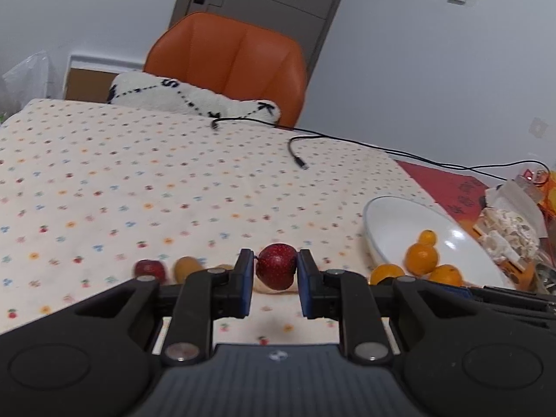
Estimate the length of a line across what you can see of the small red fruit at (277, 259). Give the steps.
Physical span: about 2.3 cm
Endpoints: (272, 289), (280, 243)
Apparent span = sqrt((280 - 272)^2 + (289 - 243)^2) = 47 px
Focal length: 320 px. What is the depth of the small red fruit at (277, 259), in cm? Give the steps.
Depth = focal length * physical span / apparent span = 320 * 2.3 / 47 = 15.7 cm
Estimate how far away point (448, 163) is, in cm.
102.4
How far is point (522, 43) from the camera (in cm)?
75.0
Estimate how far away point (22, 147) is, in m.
0.279
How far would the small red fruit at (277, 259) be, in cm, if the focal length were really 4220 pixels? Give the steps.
Depth = focal length * physical span / apparent span = 4220 * 2.3 / 47 = 206.5 cm
